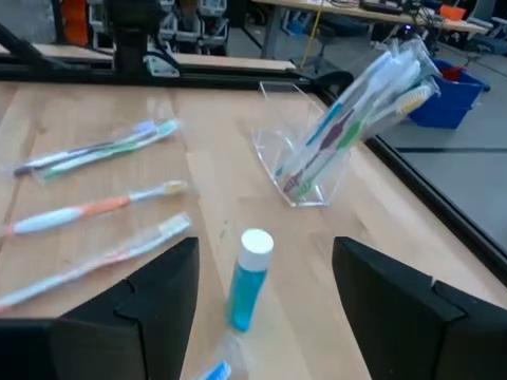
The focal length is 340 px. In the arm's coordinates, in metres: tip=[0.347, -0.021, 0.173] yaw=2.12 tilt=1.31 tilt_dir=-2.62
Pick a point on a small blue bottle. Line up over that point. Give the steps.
Small blue bottle: at (254, 260)
Spot straight below the gripper: below the image
Error right in the image ≈ 0.015 m
Error up in the image ≈ 0.082 m
Image right, in the arm's axes = (cos(yaw), sin(yaw)) = (cos(2.12), sin(2.12)) = (-0.522, 0.853)
Image up, in the arm's axes = (-sin(yaw), cos(yaw)) = (-0.853, -0.522)
Move = error right × image right + error up × image up = 0.015 × (-0.522, 0.853) + 0.082 × (-0.853, -0.522) = (-0.078, -0.030) m
Goal = tip + move = (0.347, -0.021) + (-0.078, -0.030) = (0.269, -0.051) m
Distance to move = √((-0.078)² + (-0.030)²) = 0.084 m
Lined up to begin with (within 0.02 m)? 0.084 ≥ 0.02, so no
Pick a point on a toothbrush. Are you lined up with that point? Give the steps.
Toothbrush: at (52, 220)
Spot straight below the gripper: below the image
Error right in the image ≈ -0.167 m
Error up in the image ≈ 0.170 m
Image right, in the arm's axes = (cos(yaw), sin(yaw)) = (cos(2.12), sin(2.12)) = (-0.522, 0.853)
Image up, in the arm's axes = (-sin(yaw), cos(yaw)) = (-0.853, -0.522)
Move = error right × image right + error up × image up = -0.167 × (-0.522, 0.853) + 0.170 × (-0.853, -0.522) = (-0.058, -0.231) m
Goal = tip + move = (0.347, -0.021) + (-0.058, -0.231) = (0.289, -0.252) m
Distance to move = √((-0.058)² + (-0.231)²) = 0.238 m
Lined up (within 0.02 m)? 0.238 ≥ 0.02, so no
